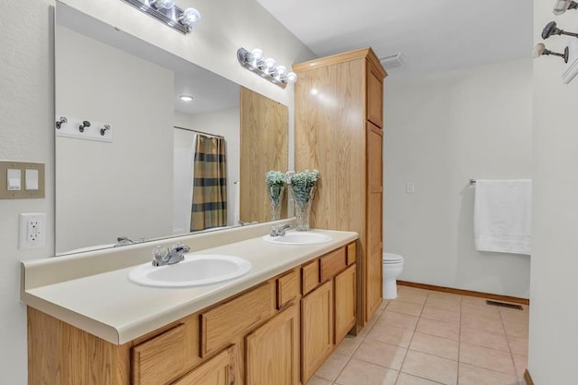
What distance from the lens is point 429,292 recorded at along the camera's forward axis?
3.33m

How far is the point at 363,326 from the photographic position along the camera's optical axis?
7.65ft

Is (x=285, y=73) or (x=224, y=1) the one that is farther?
(x=285, y=73)

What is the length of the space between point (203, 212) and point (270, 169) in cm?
73

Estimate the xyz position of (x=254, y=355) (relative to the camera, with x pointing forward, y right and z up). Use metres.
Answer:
(1.21, -0.13, -0.63)

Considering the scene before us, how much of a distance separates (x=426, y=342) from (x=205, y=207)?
1.82 m

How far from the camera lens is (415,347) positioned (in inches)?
85.4

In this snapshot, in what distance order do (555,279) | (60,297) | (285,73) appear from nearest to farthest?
(60,297) → (555,279) → (285,73)

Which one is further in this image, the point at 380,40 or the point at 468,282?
the point at 468,282

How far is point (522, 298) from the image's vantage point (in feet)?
9.82

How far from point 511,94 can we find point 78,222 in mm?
3612

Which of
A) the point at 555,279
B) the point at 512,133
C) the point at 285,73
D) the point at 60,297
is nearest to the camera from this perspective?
the point at 60,297

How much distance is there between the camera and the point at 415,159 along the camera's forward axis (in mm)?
3442

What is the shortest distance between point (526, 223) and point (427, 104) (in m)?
1.49

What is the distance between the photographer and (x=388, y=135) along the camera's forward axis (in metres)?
3.59

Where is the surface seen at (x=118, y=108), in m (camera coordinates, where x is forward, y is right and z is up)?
(1.31, -0.72, 0.35)

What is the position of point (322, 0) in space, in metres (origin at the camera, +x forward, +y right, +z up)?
(2.09, 0.23, 1.29)

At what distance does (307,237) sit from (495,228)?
2.03m

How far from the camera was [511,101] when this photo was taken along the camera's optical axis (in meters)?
3.00

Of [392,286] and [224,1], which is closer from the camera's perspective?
[224,1]

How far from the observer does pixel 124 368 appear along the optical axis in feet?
2.54

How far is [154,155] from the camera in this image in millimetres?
1470

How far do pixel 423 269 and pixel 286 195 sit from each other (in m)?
1.93
